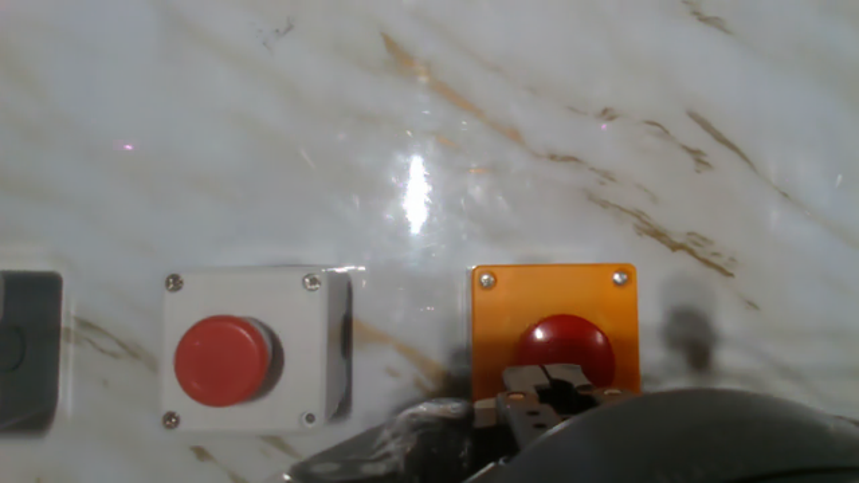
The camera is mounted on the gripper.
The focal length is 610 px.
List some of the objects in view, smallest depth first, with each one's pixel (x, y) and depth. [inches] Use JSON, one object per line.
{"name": "white push button box", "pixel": [259, 349], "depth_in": 9.2}
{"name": "orange push button box", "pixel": [585, 315], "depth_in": 10.3}

